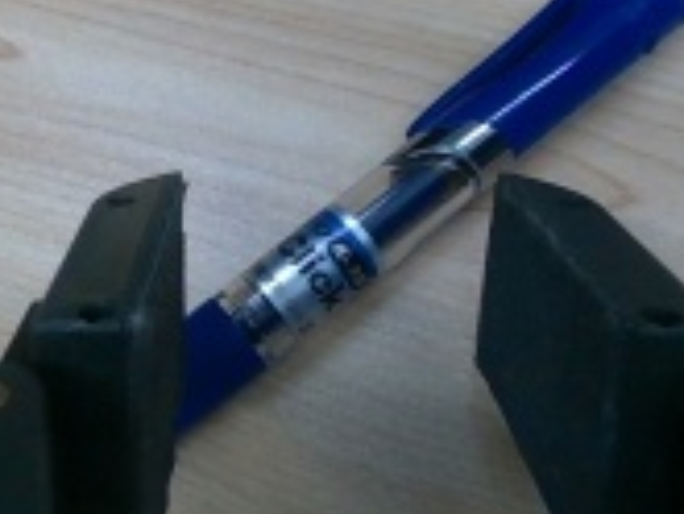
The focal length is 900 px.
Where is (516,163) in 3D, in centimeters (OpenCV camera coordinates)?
(2.4, -1.3, 13.1)

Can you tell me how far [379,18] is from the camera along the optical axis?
0.466ft

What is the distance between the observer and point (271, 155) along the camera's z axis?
0.441 feet

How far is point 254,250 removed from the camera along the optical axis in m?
0.13

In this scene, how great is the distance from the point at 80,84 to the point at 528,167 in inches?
2.79

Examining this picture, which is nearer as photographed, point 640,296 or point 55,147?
point 640,296

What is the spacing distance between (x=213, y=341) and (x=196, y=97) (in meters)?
0.04

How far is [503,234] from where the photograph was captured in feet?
0.31

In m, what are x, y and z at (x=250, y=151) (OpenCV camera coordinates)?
(-0.014, -0.016, 0.135)

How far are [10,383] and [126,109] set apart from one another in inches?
3.07

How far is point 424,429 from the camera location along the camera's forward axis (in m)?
0.12

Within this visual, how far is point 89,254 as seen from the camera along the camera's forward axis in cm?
8.2

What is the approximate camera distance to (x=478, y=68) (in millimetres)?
128

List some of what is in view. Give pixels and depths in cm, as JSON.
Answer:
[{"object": "blue pen", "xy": [449, 159], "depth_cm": 12.2}]

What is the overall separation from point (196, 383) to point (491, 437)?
3.8cm

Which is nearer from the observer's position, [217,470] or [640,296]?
[640,296]

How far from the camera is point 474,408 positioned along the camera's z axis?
0.12m

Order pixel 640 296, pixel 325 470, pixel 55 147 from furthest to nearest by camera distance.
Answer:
pixel 55 147 > pixel 325 470 > pixel 640 296
